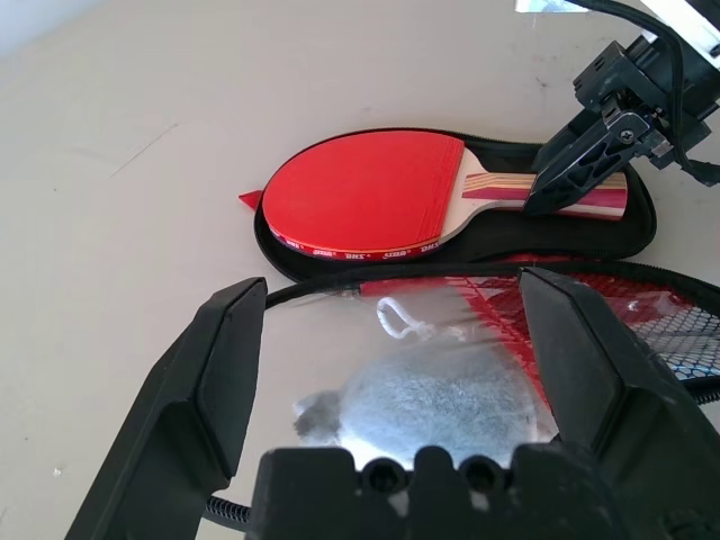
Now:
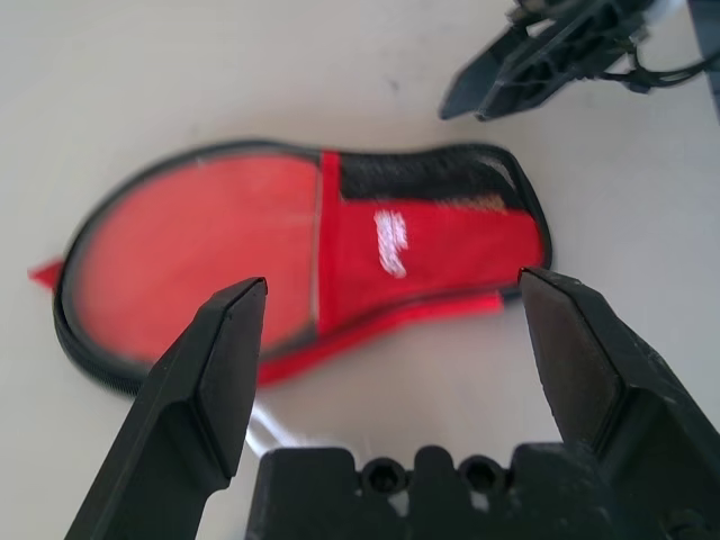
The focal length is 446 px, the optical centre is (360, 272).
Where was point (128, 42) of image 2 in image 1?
[317, 38]
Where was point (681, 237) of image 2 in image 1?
out of view
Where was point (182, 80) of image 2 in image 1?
[358, 72]
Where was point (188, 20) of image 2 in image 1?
[368, 22]
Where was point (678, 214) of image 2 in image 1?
out of view
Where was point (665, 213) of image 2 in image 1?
out of view
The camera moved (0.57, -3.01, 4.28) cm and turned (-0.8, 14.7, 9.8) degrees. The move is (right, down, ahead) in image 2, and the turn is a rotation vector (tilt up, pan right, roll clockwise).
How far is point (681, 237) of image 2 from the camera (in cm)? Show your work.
Same point in image 1: out of view, so can't triangulate
Depth ≈ 27.2 cm
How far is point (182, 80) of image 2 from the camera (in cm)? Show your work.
Same point in image 1: (358, 72)
Lens distortion: small
With the camera's turn undone = (358, 72) rotated by (0.8, -14.7, -9.8) degrees = (204, 69)
Disparity in x = 204 − 182 = 22 px
Pixels from centre = 204 − 360 = -156 px
Depth = (focal length × move right − pixels from centre × move ahead) / disparity = (446 × 0.57 − (-156) × 4.28) / 22 = (254.22 − (-667.68)) / 22 = 921.9 / 22 = 41.9 cm
